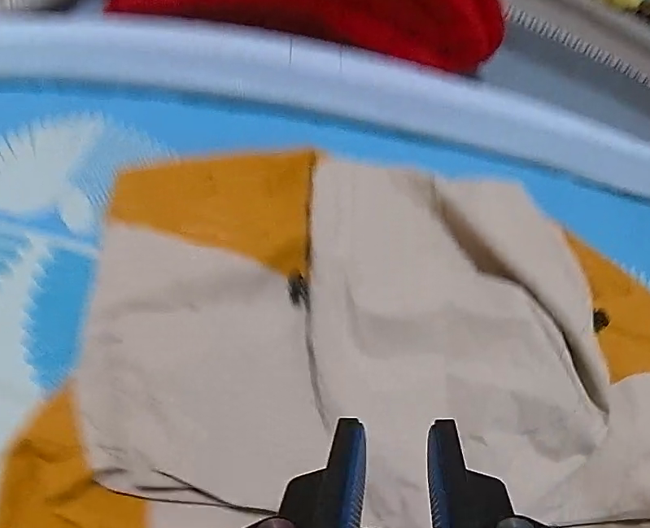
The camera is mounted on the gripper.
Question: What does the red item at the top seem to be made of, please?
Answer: Some kind of soft fabric.

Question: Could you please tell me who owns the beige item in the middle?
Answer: Sorry, the photo can't show that.

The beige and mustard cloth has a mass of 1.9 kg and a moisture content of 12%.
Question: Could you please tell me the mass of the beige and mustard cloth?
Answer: The beige and mustard cloth has a mass of 1.9 kg.

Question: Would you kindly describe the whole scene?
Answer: A beige piece of cloth with mustard-orange sections lies on a blue surface with white patterns, bordered by a pale raised edge. Beyond that edge is something red and soft-looking. Two dark gripper fingers reach in from the bottom of the photo.

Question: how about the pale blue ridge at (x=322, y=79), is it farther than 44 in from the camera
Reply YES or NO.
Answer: NO.

